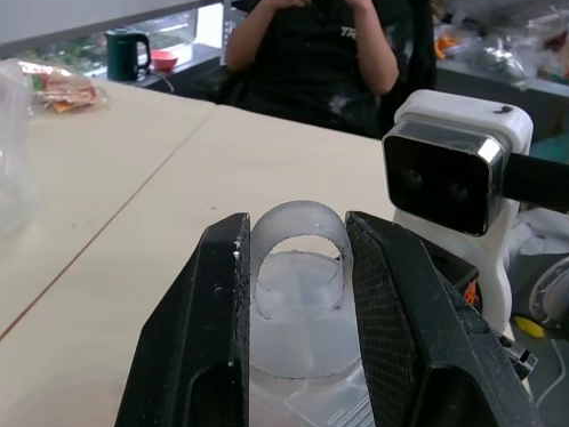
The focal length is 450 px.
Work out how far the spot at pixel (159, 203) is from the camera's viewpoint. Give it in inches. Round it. Close to 18 in.
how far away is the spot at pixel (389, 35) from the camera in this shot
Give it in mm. 1097 mm, roughly.
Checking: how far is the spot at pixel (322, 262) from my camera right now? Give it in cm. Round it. 11 cm from the camera.
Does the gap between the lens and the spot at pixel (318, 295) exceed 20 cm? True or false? False
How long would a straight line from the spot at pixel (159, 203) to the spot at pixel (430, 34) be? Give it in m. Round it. Roughly 1.06 m.
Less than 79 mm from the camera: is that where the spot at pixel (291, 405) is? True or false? False
